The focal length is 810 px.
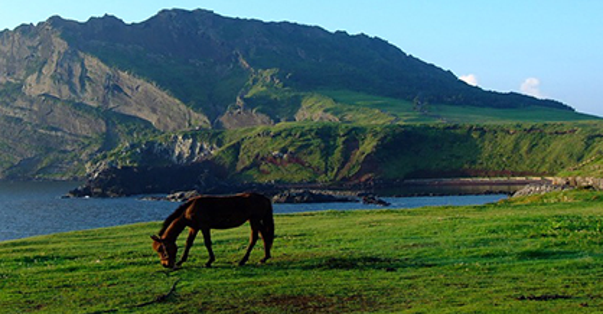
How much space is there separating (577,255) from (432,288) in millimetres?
7853

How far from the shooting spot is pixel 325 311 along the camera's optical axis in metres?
19.1

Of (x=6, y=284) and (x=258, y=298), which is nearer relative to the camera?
(x=258, y=298)

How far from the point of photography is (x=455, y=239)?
31.9 m

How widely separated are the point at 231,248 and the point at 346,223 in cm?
1256

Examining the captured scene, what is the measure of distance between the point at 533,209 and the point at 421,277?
24399mm

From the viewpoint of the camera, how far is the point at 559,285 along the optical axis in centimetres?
2193

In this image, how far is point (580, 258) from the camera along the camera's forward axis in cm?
2644

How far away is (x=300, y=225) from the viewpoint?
44.0 metres

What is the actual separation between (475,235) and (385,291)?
12497mm

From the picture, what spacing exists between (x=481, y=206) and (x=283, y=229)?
17563mm

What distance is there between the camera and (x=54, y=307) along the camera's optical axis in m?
20.4

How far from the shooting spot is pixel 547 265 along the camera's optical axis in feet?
83.7

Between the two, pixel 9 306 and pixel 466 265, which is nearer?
pixel 9 306

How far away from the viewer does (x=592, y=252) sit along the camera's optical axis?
27.8m

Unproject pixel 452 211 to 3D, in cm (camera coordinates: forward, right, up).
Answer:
(5006, 906, -325)

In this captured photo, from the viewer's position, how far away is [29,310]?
20.1 m

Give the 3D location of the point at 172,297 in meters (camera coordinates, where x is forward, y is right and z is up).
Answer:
(21.15, -3.38, -3.68)

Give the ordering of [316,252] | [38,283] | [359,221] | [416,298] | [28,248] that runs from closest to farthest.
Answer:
[416,298] < [38,283] < [316,252] < [28,248] < [359,221]

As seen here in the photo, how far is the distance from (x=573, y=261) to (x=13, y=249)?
79.2 ft

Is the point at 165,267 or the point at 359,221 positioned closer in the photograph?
the point at 165,267

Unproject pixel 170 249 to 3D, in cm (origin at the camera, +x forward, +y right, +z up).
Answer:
(2599, -421, -300)

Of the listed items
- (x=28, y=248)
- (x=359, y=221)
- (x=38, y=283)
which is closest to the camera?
(x=38, y=283)
